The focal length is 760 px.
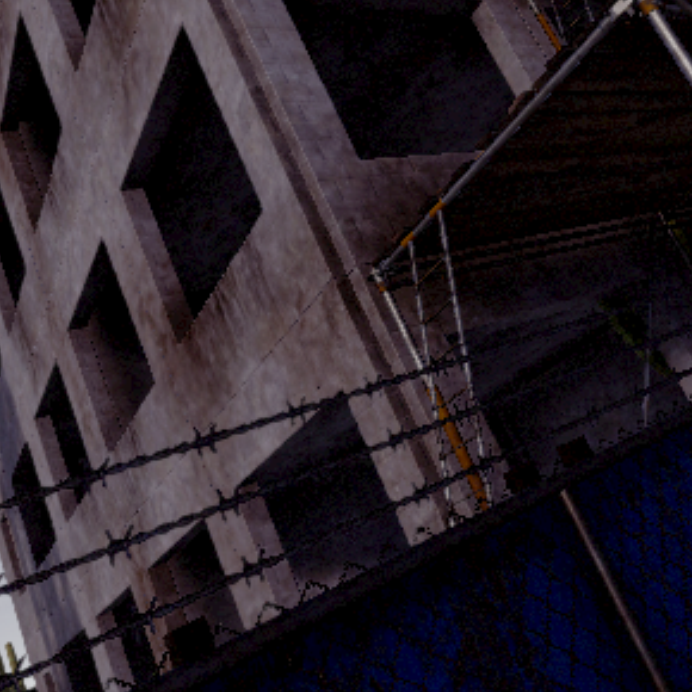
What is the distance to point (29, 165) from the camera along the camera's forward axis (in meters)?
14.2

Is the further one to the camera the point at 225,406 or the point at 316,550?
the point at 316,550

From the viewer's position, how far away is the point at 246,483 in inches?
350

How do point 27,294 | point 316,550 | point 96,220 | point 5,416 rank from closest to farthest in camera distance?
1. point 96,220
2. point 316,550
3. point 27,294
4. point 5,416

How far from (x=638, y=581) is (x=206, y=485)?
316 inches

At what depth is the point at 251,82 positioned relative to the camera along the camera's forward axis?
271 inches

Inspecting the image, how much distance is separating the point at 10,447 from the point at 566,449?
1875cm

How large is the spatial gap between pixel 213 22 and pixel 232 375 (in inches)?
138

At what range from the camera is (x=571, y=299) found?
7.22m

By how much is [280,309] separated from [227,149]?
14.9 ft

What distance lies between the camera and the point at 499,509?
178 cm

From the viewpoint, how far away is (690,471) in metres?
2.19

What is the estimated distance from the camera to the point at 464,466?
5594 millimetres

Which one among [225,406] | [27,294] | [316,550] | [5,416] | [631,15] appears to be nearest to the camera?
[631,15]

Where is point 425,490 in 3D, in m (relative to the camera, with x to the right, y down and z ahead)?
(0.19, 0.32, 1.73)

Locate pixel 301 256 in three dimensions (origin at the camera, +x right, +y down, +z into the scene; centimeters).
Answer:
(-34, -79, 664)

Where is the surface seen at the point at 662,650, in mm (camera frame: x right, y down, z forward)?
(794, 753, 1880)

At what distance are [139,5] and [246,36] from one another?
2.09 m

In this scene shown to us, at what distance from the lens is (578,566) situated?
188 cm

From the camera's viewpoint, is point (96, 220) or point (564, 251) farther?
point (96, 220)

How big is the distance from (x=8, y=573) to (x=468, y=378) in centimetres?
2102

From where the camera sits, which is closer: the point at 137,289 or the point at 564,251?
the point at 564,251

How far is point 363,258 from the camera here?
6340mm
